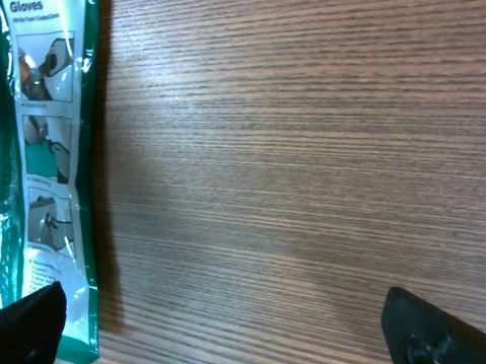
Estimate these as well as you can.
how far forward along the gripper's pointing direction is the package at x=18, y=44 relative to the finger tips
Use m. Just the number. 0.147
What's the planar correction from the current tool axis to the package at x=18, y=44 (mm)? left by 129, up by 65
